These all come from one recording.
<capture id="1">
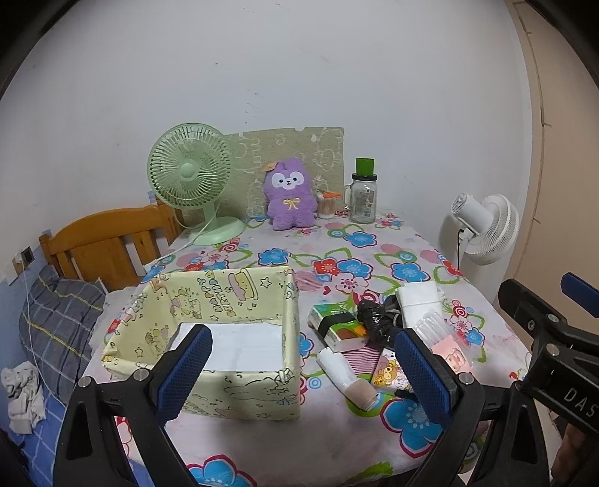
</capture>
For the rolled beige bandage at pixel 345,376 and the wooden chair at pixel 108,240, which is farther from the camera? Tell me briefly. My answer is the wooden chair.
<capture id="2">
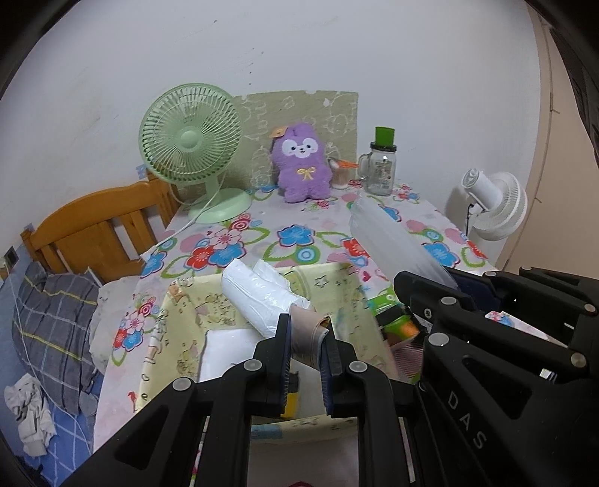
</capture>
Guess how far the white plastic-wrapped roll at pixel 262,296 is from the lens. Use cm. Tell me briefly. Close to 13 centimetres.
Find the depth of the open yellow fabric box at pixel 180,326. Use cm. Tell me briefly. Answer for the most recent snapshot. 21 centimetres, roughly.
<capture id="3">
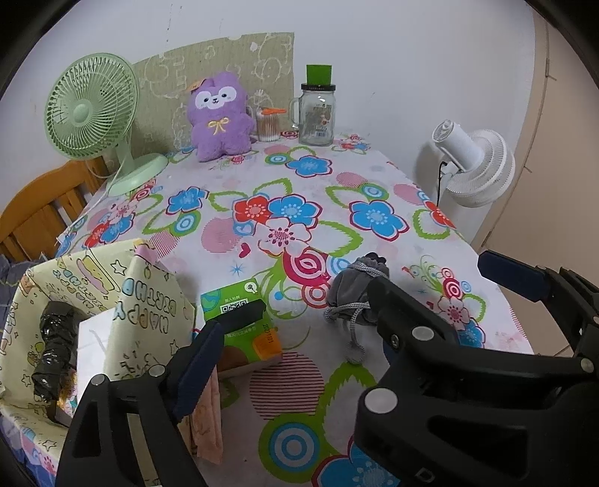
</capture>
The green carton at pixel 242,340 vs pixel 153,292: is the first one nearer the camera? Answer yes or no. no
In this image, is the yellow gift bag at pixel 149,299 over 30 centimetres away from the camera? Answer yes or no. no
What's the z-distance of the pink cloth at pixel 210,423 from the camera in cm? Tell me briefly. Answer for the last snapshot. I'd say 11 centimetres.
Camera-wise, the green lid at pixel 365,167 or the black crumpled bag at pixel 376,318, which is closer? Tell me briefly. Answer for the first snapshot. Closer: the black crumpled bag
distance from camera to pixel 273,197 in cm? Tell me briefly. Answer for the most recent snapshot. Maybe 32 centimetres.
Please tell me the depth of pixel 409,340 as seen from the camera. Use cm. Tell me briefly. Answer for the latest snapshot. Its depth is about 6 centimetres.
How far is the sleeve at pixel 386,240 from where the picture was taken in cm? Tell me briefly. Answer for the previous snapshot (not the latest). Estimated at 14 centimetres.
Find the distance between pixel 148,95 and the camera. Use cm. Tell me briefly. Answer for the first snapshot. I'd estimate 48 centimetres.
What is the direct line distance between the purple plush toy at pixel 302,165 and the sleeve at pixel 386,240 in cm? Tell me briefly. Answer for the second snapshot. It's about 45 centimetres.
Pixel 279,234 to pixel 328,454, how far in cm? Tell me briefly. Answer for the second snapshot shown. It comes to 38 centimetres.
